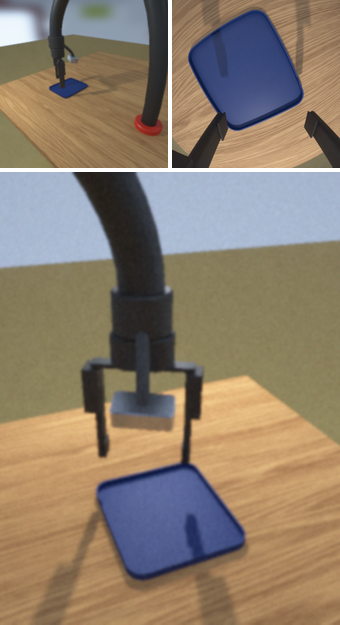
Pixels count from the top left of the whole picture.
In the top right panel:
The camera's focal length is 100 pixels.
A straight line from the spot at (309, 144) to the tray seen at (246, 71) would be 22.6 cm long.
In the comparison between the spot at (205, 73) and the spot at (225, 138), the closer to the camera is the spot at (205, 73).
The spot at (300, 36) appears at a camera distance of 13.4 cm.
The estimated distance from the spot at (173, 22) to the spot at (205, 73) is 14.6 cm.
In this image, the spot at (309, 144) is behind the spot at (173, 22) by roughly 5.8 cm.
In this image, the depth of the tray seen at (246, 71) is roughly 14.6 cm.
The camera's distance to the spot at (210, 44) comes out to 13.8 cm.
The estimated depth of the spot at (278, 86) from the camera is 15.1 cm.
